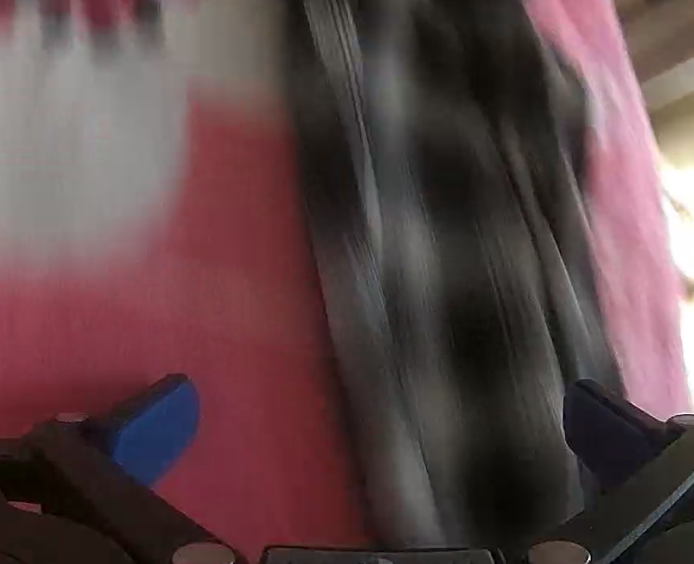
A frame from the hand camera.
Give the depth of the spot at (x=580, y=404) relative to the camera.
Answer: 0.133 m
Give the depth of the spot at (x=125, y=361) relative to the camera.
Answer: 0.153 m
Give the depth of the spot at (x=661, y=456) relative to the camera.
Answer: 0.087 m
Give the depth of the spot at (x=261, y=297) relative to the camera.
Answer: 0.189 m
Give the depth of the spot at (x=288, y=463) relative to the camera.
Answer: 0.175 m
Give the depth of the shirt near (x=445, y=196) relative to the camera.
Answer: 0.221 m
